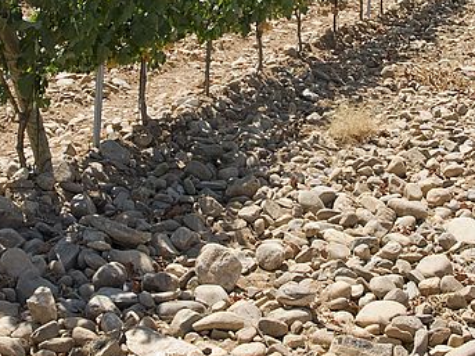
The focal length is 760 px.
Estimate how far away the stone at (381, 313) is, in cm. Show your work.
Opposite edges: (356, 314), (407, 312)
Physical size ~ 38.1 cm
Apparent size = sqrt((407 - 356)**2 + (314 - 312)**2) = 51 px
Distance = focal length * physical size / apparent size = 760 * 38.1 / 51 = 567.8 cm
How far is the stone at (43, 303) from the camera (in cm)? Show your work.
Opposite edges: (36, 288), (49, 322)
Physical size ~ 26.9 cm
Apparent size = sqrt((49 - 36)**2 + (322 - 288)**2) = 36 px
Distance = focal length * physical size / apparent size = 760 * 26.9 / 36 = 567.9 cm
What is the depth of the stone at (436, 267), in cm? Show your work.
Opposite edges: (415, 268), (452, 264)
Physical size ~ 31.3 cm
Apparent size = sqrt((452 - 415)**2 + (268 - 264)**2) = 37 px
Distance = focal length * physical size / apparent size = 760 * 31.3 / 37 = 642.9 cm
